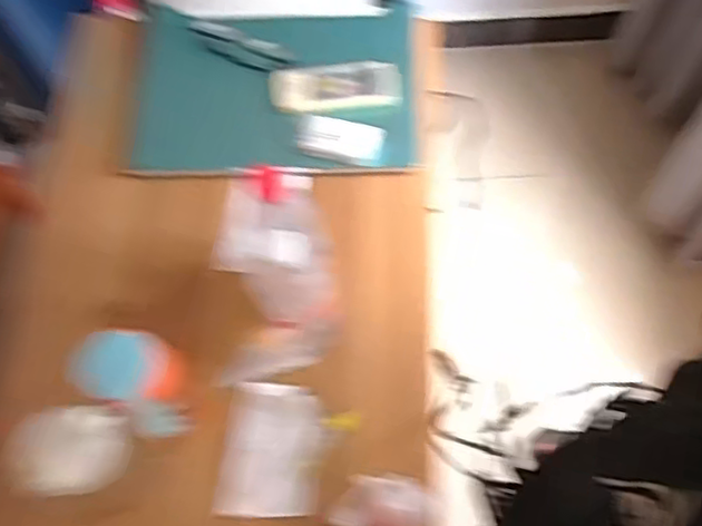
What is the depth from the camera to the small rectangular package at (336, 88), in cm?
88.9
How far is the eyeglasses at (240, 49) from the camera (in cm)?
92.2
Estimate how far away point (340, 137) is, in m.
0.852
